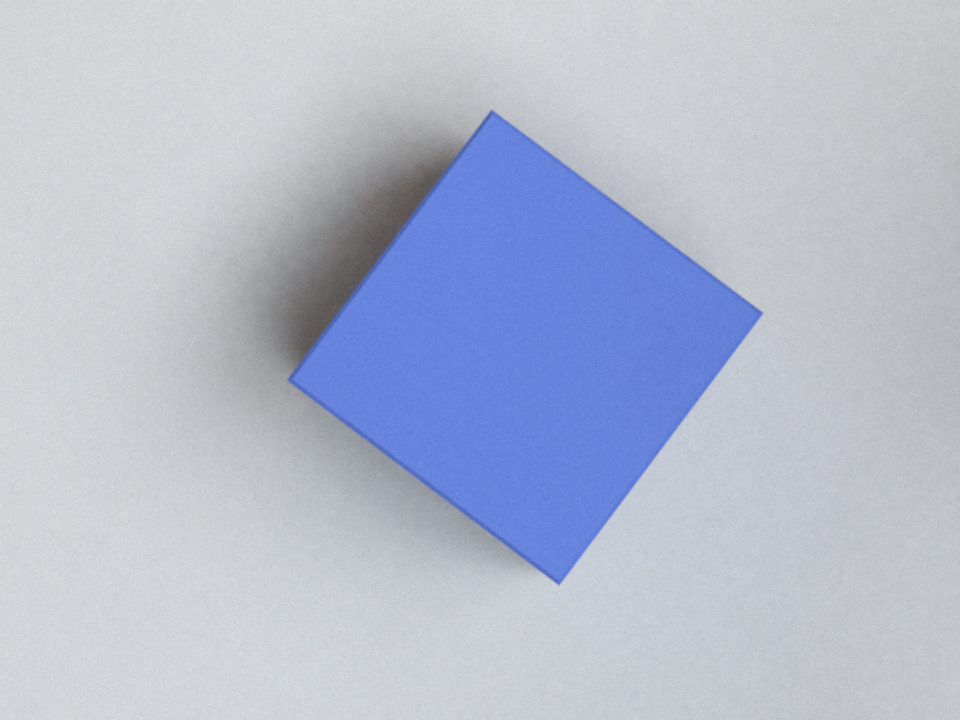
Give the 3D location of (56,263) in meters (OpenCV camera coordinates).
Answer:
(-0.080, -0.018, 0.498)

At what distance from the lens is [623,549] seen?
496 mm

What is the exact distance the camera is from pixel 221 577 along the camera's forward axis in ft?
1.63

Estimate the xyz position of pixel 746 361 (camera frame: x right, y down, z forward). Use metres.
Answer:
(0.050, 0.000, 0.497)

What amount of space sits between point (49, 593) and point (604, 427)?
12.0cm

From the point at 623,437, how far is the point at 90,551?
4.51 inches

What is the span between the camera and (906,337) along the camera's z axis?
49.8 centimetres

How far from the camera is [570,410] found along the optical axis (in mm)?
440

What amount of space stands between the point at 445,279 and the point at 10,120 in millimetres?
107

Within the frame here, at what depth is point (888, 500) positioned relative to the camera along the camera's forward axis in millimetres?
496

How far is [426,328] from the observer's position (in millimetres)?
441

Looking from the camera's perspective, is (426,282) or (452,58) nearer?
(426,282)

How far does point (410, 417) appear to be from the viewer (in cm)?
44.0

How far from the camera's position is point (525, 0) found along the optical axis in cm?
50.1

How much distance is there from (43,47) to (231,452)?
0.278ft

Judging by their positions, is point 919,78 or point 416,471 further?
point 919,78

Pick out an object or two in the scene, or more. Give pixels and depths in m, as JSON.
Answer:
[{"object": "cube", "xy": [525, 347], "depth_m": 0.441}]
